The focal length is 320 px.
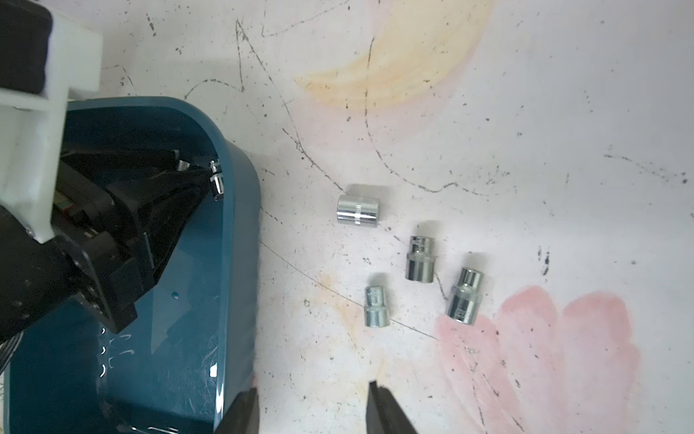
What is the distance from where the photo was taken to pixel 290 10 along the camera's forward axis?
231 millimetres

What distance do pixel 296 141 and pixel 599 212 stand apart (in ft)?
0.608

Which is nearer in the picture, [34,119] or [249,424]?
[249,424]

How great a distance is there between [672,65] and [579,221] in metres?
0.087

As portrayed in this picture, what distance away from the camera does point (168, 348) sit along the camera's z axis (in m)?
0.239

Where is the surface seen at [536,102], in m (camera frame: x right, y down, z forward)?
(0.109, -0.062, 0.206)

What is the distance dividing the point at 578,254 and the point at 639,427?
0.092m

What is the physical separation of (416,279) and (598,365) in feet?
0.353

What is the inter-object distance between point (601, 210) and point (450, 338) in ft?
0.353

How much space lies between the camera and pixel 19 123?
12.2 centimetres

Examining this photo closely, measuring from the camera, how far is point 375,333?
218 millimetres

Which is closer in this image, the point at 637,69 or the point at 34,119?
the point at 34,119

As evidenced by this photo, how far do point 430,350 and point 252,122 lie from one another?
0.626 ft

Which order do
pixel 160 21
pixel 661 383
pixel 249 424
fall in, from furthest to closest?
pixel 160 21, pixel 661 383, pixel 249 424

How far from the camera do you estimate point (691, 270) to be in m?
0.193

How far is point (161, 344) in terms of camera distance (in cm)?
24.1

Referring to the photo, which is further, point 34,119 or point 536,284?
point 536,284

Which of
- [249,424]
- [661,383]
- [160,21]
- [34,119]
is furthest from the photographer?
[160,21]

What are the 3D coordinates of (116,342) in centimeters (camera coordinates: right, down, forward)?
(-19.3, 9.8, 24.7)

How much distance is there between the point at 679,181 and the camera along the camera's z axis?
0.195m

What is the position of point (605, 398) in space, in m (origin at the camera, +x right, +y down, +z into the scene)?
(0.143, 0.095, 0.198)

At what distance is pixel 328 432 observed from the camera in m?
0.222

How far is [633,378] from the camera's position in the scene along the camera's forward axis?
0.196 m
